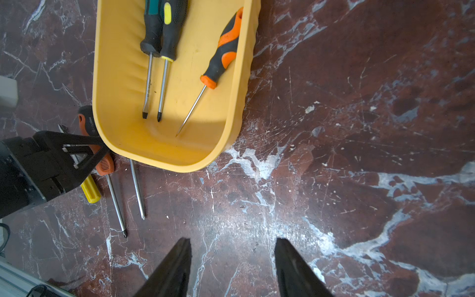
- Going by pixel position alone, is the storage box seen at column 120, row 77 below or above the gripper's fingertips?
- The storage box seen at column 120, row 77 appears above the gripper's fingertips in the photo.
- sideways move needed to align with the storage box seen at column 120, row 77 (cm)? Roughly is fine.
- Probably 13 cm left.
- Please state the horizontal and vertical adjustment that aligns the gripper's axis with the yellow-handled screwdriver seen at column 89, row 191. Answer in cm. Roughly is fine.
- You'd move 23 cm left and 9 cm down.
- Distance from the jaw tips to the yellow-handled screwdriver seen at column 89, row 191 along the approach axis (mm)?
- About 149 mm, forward only.
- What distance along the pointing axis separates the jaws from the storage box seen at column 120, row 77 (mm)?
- The storage box seen at column 120, row 77: 148 mm.
